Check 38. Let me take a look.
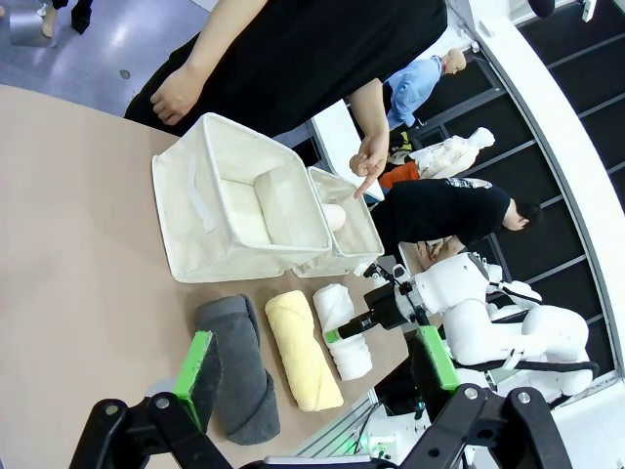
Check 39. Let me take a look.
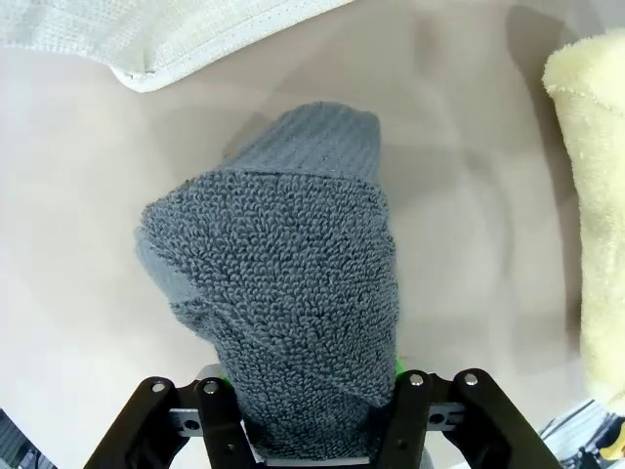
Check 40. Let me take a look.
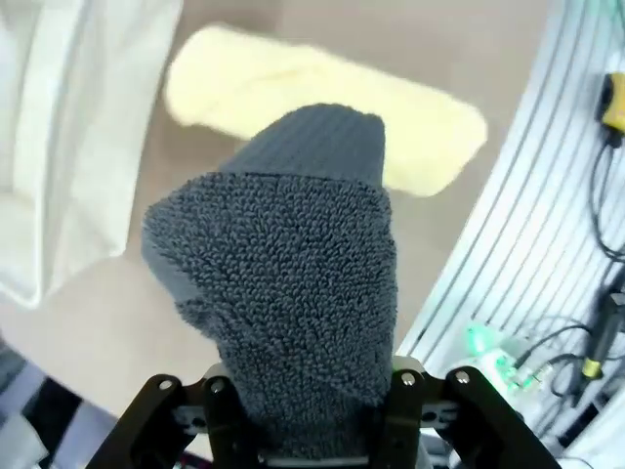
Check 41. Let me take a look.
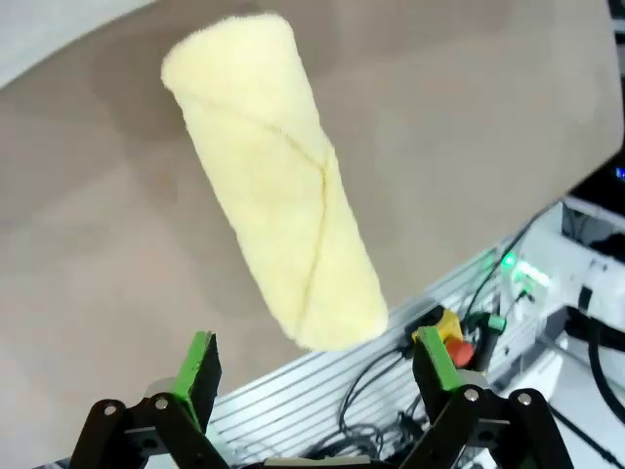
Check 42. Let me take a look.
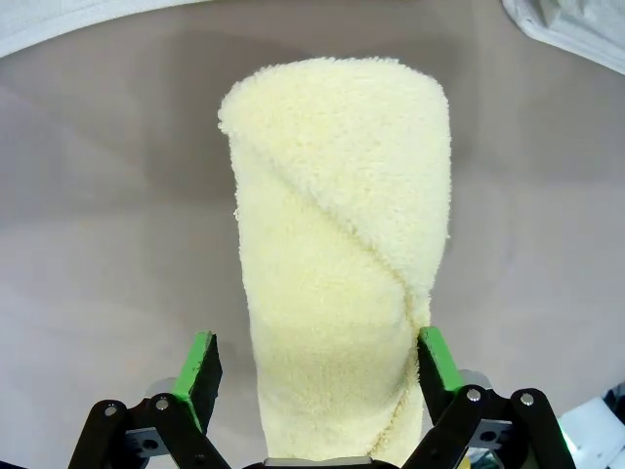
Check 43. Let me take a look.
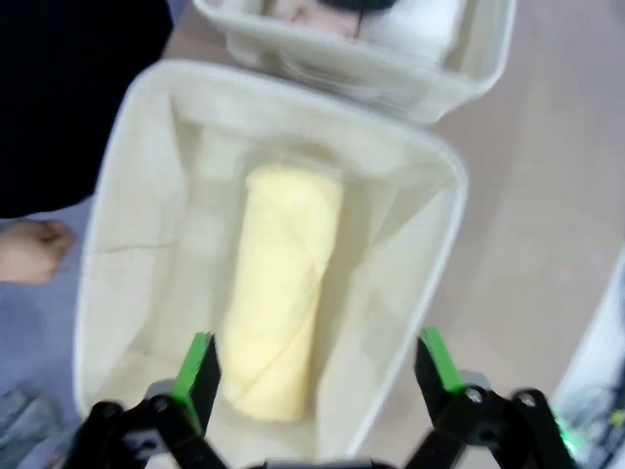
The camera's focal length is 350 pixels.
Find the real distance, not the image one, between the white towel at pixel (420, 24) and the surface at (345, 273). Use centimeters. approximately 22.6 centimeters
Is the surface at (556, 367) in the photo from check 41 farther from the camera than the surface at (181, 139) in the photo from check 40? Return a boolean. true
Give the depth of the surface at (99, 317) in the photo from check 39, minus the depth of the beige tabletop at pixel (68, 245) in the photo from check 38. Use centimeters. -18.4 centimeters
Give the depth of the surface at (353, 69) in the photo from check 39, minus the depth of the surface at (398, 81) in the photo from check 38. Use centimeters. -220.2 centimeters
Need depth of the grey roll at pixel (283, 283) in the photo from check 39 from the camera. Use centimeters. approximately 8.7 centimeters
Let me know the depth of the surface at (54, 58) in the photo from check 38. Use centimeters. approximately 118.5 centimeters
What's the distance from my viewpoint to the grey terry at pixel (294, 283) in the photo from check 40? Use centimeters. approximately 8.7 centimeters
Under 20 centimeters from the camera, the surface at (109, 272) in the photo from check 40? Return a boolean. false
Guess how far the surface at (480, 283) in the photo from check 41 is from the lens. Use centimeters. approximately 61.2 centimeters
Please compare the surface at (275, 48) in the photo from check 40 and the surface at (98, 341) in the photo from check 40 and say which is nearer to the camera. the surface at (275, 48) in the photo from check 40
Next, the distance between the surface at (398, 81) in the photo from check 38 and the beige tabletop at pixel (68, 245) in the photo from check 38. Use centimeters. approximately 246.9 centimeters
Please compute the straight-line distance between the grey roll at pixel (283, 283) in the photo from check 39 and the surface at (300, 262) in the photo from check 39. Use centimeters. approximately 0.7 centimeters
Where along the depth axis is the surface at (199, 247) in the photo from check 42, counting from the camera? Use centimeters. approximately 15.8 centimeters
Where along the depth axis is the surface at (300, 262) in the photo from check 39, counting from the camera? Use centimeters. approximately 8.7 centimeters
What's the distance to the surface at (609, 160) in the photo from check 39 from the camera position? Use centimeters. approximately 10.2 centimeters
